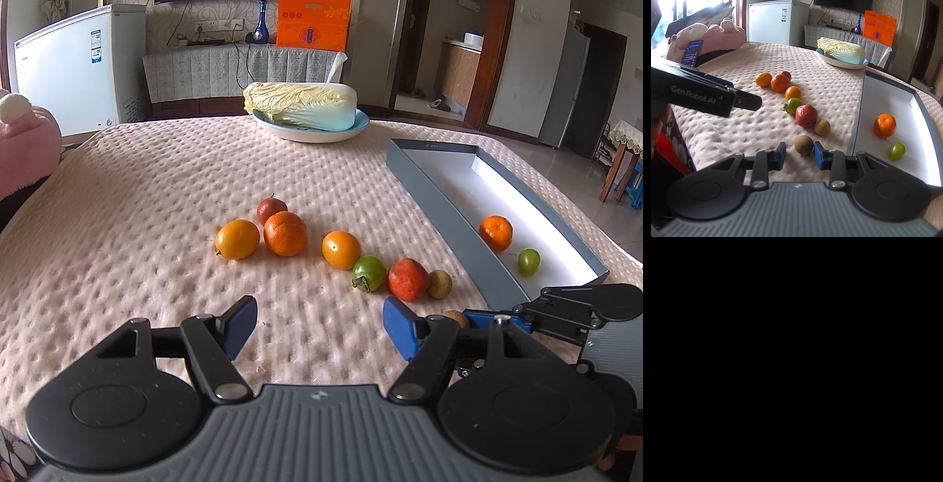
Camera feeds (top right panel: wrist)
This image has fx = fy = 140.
Q: Tell me the distance between the camera and the small green fruit at (896, 151).
A: Depth: 5.8 in.
Q: What is the depth value of the longan at (822, 127)?
A: It's 7.3 in away.
Q: the depth at the green persimmon at (794, 105)?
A: Roughly 8.5 in.
Q: Give me the depth of the red fruit at (806, 115).
A: Roughly 7.6 in.
Q: dist the small green fruit at (896, 151) to the tangerine at (885, 125)?
A: Around 1.8 in, point to point.
Q: Who is nearer to the camera, the tangerine at (885, 125) or the pink plush toy at (711, 38)?
A: Closer: the tangerine
Q: will need to grip the longan at (822, 127), how wide is it
A: Looks like 0.9 in.
Q: Which is nearest the camera out of the phone at (692, 52) and the grey box at (857, 124)?
A: Going with the grey box.
